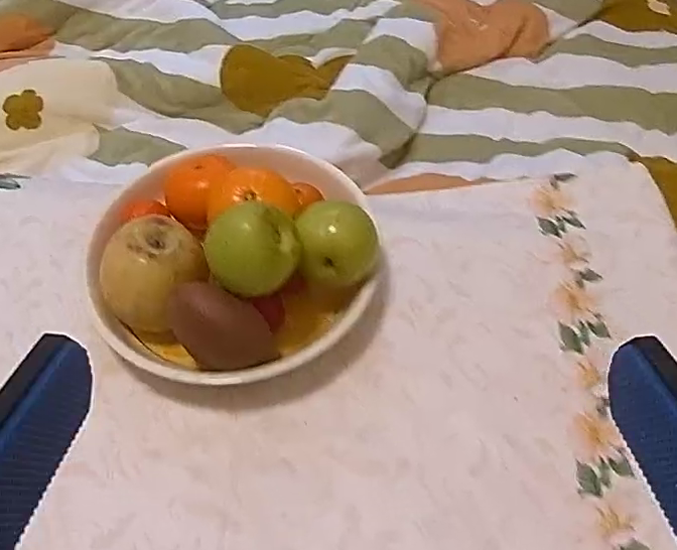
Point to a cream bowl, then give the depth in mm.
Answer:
(346, 322), 364 mm

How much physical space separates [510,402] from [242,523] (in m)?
0.173

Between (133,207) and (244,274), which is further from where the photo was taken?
(133,207)

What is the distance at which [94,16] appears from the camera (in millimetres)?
919

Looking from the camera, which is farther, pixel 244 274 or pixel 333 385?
pixel 333 385

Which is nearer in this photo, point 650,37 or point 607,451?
point 607,451

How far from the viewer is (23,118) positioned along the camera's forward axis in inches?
30.89

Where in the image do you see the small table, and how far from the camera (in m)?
(305, 539), 0.319 m

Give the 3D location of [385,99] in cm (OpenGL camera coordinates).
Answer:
(6.0, 22.1, -76.0)

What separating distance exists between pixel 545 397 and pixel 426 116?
54.6 centimetres

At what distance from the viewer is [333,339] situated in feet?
1.173

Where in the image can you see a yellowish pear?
(151, 269)

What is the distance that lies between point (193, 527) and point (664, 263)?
0.360 meters

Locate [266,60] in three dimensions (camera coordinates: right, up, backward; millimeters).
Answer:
(-101, 292, -812)

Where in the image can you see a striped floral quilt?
[245,45]

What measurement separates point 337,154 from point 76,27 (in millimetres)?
569

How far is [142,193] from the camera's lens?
440 mm

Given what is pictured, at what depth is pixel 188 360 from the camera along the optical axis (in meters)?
0.380

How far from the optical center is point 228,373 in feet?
1.137

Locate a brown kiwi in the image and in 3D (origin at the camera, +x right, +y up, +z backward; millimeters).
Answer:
(222, 327), at (-64, -30, -337)

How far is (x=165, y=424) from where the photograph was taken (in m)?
0.360

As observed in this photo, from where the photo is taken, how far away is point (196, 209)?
16.35 inches
